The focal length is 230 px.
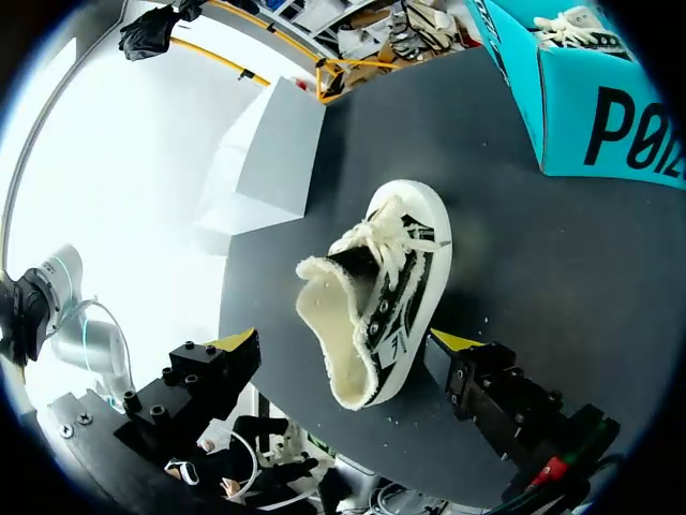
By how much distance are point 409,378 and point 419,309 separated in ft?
0.290

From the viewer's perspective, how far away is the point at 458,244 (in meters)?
0.218

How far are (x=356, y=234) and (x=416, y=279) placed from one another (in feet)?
0.218

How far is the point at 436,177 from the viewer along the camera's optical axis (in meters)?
0.248

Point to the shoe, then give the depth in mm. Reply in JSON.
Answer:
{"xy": [386, 289], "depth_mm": 173}

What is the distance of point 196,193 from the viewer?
1236mm

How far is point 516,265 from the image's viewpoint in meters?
0.171

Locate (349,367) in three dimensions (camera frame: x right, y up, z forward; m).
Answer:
(0.006, -0.125, 0.230)

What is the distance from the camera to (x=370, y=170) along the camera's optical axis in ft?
1.060

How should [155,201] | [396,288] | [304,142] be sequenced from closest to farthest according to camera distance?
[396,288] → [304,142] → [155,201]

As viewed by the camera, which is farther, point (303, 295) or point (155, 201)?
point (155, 201)

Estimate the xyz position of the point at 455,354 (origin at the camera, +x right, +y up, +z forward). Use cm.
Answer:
(4.5, -4.0, 7.8)

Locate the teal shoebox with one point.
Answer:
(601,117)

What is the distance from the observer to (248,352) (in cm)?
9.6

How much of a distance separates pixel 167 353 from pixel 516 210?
1.784 m

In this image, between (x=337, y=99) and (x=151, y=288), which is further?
(x=151, y=288)

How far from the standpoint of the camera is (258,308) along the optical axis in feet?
1.525

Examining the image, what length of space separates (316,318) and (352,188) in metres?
0.213

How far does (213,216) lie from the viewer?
0.442 metres
